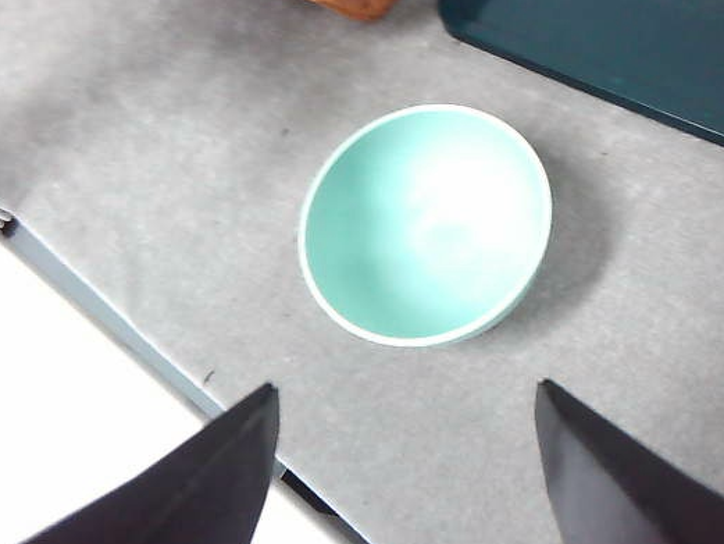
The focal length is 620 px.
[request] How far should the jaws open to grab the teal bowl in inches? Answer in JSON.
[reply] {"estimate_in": 4.7}
